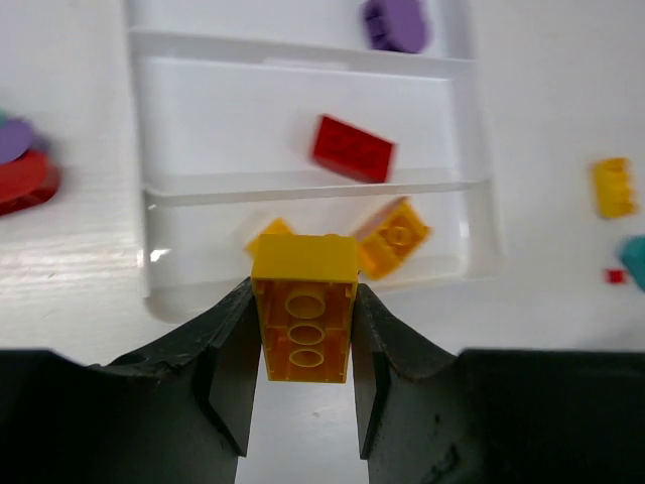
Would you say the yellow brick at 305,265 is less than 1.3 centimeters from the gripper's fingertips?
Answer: Nope
